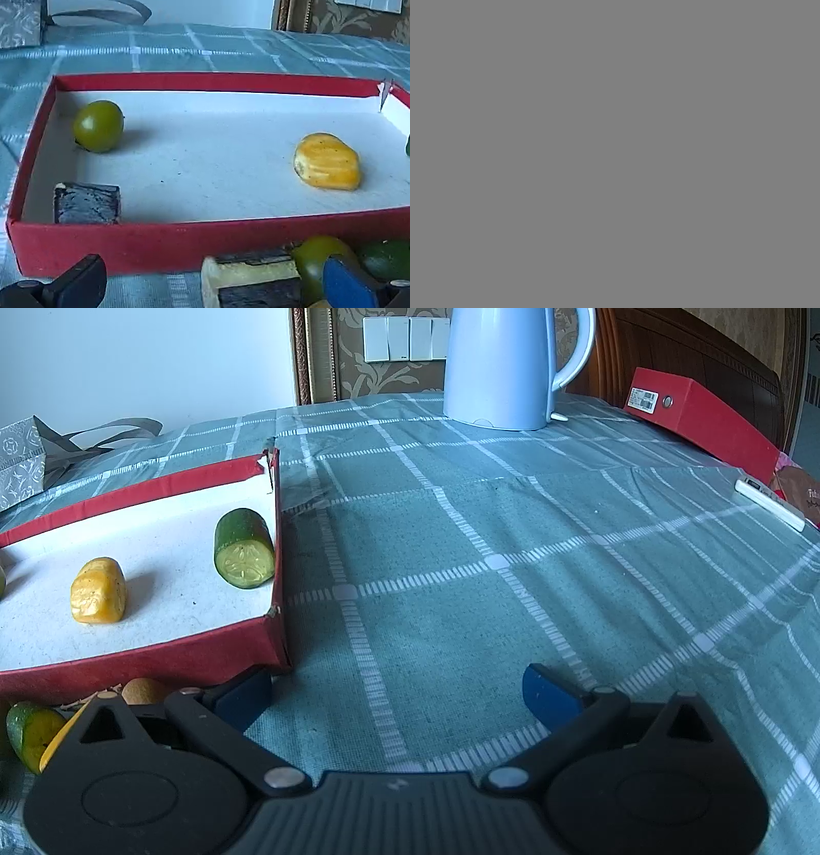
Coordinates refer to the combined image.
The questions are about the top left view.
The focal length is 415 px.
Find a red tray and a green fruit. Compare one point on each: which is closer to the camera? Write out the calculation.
Red tray: pixel (164, 244), depth ≈ 17.7 cm
Green fruit: pixel (97, 126), depth ≈ 26.3 cm
Comparison: 17.7 < 26.3
Closer to the camera: red tray
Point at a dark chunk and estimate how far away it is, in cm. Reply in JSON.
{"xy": [86, 204], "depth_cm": 17.6}
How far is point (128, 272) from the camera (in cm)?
18.5
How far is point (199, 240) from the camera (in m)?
0.18
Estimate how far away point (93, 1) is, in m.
0.59
